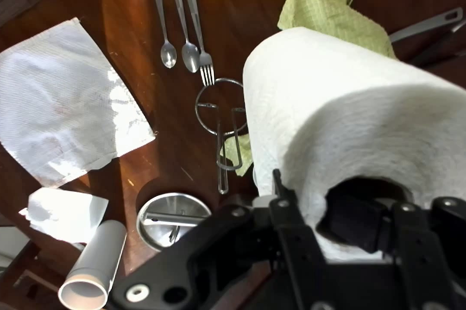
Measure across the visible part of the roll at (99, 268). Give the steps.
Actual size: about 8.6 cm
Endpoints: (79, 256), (114, 277)
Apparent size = sqrt((114 - 79)^2 + (277 - 256)^2) = 41 px
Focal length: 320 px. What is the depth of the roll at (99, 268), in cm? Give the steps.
Depth = focal length * actual size / apparent size = 320 * 8.6 / 41 = 67.1 cm
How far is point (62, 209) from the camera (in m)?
0.738
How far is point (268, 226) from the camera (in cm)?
10.5
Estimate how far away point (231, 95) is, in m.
0.673
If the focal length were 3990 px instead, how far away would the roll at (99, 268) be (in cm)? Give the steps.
Depth = focal length * actual size / apparent size = 3990 * 8.6 / 41 = 836.9 cm
